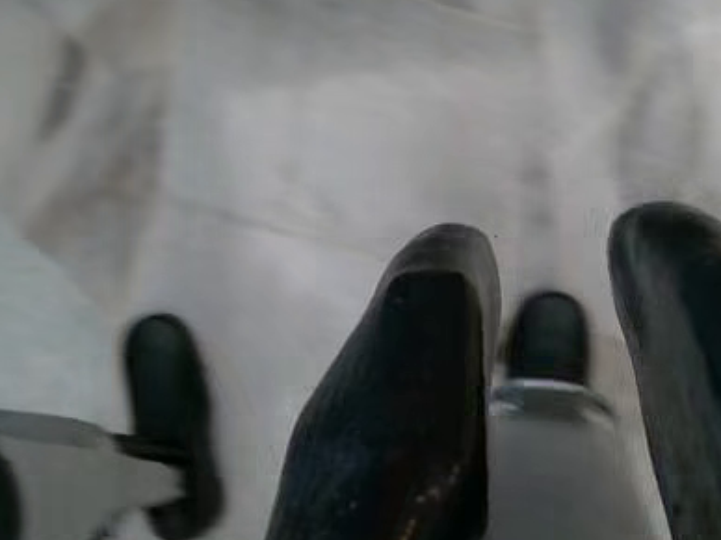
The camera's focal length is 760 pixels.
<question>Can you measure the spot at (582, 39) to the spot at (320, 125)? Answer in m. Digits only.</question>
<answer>0.24</answer>
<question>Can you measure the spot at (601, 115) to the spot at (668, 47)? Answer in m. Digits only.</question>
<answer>0.08</answer>
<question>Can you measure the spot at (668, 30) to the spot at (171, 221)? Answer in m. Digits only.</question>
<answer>0.47</answer>
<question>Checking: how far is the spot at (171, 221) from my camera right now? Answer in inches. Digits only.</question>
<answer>27</answer>
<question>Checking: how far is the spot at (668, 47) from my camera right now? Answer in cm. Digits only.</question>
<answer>61</answer>
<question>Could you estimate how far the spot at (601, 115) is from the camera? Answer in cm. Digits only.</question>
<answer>63</answer>
